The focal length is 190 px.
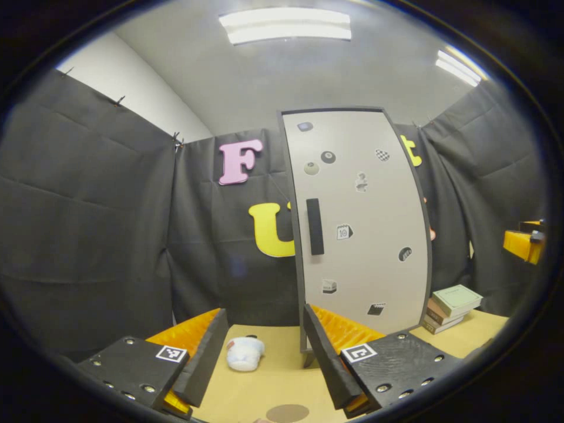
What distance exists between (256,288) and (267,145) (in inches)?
38.72

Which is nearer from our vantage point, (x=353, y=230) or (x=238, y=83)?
(x=353, y=230)

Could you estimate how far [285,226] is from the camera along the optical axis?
96.5 cm

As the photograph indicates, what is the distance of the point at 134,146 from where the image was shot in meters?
0.81

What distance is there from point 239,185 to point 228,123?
2.18 meters

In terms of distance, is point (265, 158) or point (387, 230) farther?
point (265, 158)

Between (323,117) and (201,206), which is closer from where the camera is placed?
(323,117)

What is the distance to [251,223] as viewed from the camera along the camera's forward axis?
991 mm

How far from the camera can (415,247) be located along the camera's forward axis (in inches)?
15.24

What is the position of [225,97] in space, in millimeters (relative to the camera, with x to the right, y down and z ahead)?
(-715, -1758, 2025)

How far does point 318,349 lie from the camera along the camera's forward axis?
85 millimetres

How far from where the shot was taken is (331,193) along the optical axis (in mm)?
468

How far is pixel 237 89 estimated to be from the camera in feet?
6.20

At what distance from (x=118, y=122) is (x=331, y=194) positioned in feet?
3.98

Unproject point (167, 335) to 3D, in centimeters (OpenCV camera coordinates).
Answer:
(-7.2, 9.2, 7.9)

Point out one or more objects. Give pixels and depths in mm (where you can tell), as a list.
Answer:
- round brown coaster (288,413)
- tall grey cabinet (359,224): 436 mm
- wooden table (277,375)
- small white container (244,355): 420 mm

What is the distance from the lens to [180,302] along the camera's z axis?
870 millimetres

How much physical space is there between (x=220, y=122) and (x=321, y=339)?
317.9 cm
